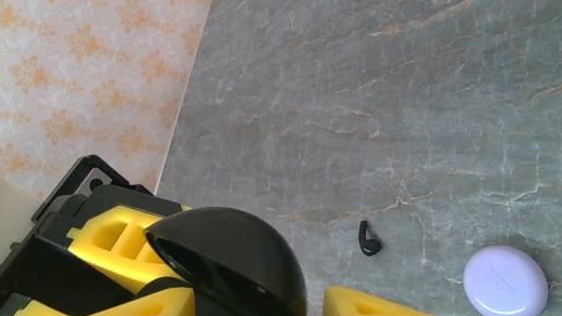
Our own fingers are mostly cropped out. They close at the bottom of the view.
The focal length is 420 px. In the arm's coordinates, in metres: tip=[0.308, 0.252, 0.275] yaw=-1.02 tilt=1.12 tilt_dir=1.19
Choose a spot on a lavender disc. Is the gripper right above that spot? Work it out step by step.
Lavender disc: pixel (506, 286)
Spot straight below the gripper: (259, 306)
Offset right in the picture ≈ -0.042 m, after correcting for the viewing angle (in raw pixels, the point is right of the landing spot)
Offset up in the picture ≈ 0.010 m
Picture right, in the arm's axes = (cos(yaw), sin(yaw)) = (cos(-1.02), sin(-1.02)) = (0.523, -0.852)
Picture up, in the arm's axes = (-sin(yaw), cos(yaw)) = (0.852, 0.523)
Move = offset right * picture right + offset up * picture up = -0.042 * (0.523, -0.852) + 0.010 * (0.852, 0.523) = (-0.013, 0.041) m
Target = tip + move = (0.308, 0.252) + (-0.013, 0.041) = (0.295, 0.293) m
Distance to move = sqrt((-0.013)^2 + 0.041^2) = 0.043 m
Lined up (within 0.02 m)? 0.043 >= 0.02, so no
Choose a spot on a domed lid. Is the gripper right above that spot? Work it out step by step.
Domed lid: pixel (233, 263)
Spot straight below the gripper: (259, 306)
Offset right in the picture ≈ 0.004 m
Offset up in the picture ≈ 0.009 m
Picture right, in the arm's axes = (cos(yaw), sin(yaw)) = (cos(-1.02), sin(-1.02)) = (0.523, -0.852)
Picture up, in the arm's axes = (-sin(yaw), cos(yaw)) = (0.852, 0.523)
Move = offset right * picture right + offset up * picture up = 0.004 * (0.523, -0.852) + 0.009 * (0.852, 0.523) = (0.010, 0.001) m
Target = tip + move = (0.308, 0.252) + (0.010, 0.001) = (0.318, 0.253) m
Distance to move = sqrt(0.010^2 + 0.001^2) = 0.010 m
Lined up (within 0.02 m)? 0.010 < 0.02, so yes
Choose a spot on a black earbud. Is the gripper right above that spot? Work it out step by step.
Black earbud: pixel (370, 239)
Spot straight below the gripper: (259, 306)
Offset right in the picture ≈ -0.152 m, after correcting for the viewing angle (in raw pixels, the point is right of the landing spot)
Offset up in the picture ≈ 0.053 m
Picture right, in the arm's axes = (cos(yaw), sin(yaw)) = (cos(-1.02), sin(-1.02)) = (0.523, -0.852)
Picture up, in the arm's axes = (-sin(yaw), cos(yaw)) = (0.852, 0.523)
Move = offset right * picture right + offset up * picture up = -0.152 * (0.523, -0.852) + 0.053 * (0.852, 0.523) = (-0.034, 0.157) m
Target = tip + move = (0.308, 0.252) + (-0.034, 0.157) = (0.274, 0.409) m
Distance to move = sqrt((-0.034)^2 + 0.157^2) = 0.161 m
Lined up (within 0.02 m)? 0.161 >= 0.02, so no
